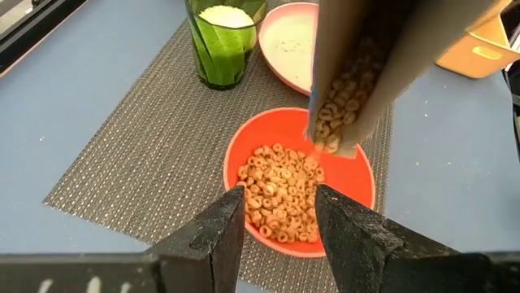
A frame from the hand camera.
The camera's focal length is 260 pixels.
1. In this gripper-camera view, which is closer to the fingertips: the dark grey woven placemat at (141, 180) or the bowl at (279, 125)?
the bowl
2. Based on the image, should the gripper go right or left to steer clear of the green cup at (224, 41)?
right
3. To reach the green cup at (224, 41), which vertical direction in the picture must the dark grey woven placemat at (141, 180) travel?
up
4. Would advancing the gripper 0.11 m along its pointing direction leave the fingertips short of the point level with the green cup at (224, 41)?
yep
